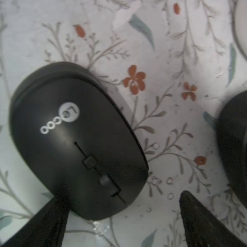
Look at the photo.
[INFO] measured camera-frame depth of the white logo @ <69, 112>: 3in
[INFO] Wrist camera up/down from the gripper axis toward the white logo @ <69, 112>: up
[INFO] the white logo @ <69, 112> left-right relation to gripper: left
